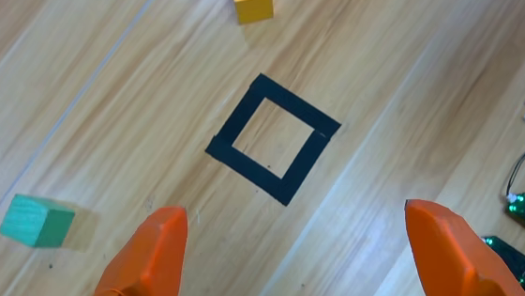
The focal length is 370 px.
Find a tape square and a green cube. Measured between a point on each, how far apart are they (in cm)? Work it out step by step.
Tape square: pixel (234, 114), depth ≈ 38.8 cm
Green cube: pixel (37, 221), depth ≈ 34.4 cm
Offset across the image ≈ 21.2 cm
Depth offset = 38.8 - 34.4 = 4.4 cm
Distance = √(offset across the image² + depth offset²) = √(21.2² + 4.4²) = 21.7 cm
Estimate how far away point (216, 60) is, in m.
0.396
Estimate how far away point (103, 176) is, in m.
0.388
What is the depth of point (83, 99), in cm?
40.1
